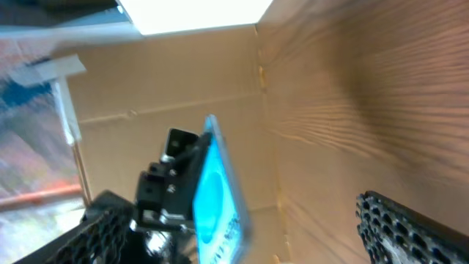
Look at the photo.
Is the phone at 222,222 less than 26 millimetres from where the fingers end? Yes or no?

no

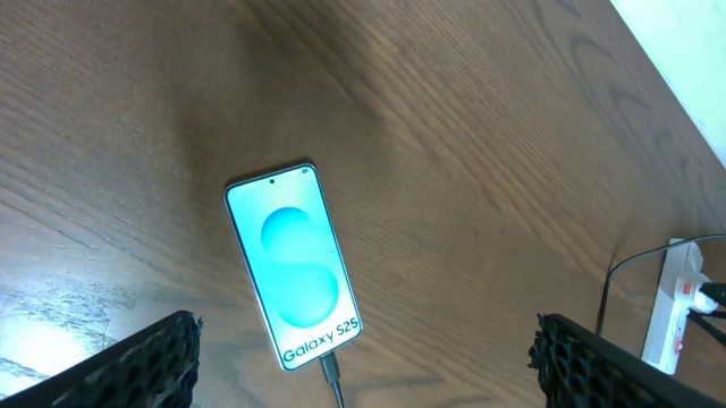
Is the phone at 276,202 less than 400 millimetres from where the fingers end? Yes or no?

yes

